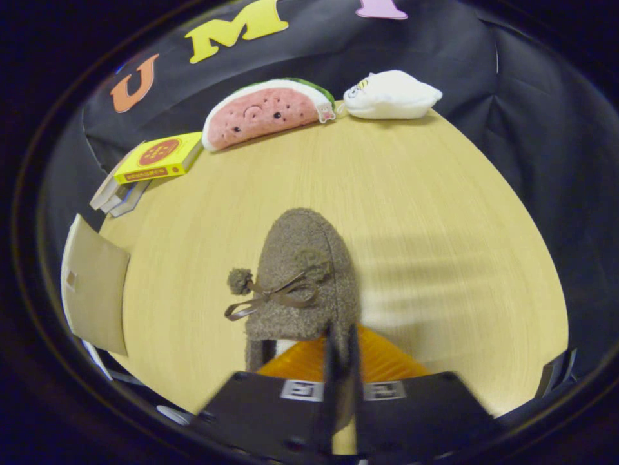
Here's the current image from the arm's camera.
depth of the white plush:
0.27 m
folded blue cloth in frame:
NO
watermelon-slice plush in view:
YES
